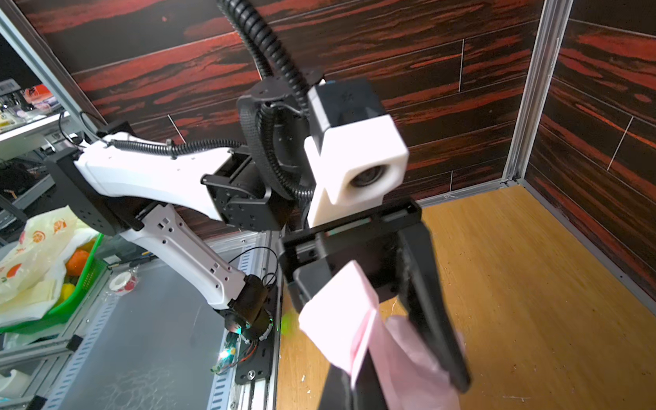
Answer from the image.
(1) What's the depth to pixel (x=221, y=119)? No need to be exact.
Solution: Roughly 25 inches
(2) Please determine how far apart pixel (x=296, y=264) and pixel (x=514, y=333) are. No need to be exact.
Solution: Roughly 20 inches
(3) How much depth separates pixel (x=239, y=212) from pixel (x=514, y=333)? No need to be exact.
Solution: Roughly 8 inches
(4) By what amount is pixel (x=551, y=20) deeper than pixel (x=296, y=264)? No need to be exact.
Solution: Roughly 14 inches
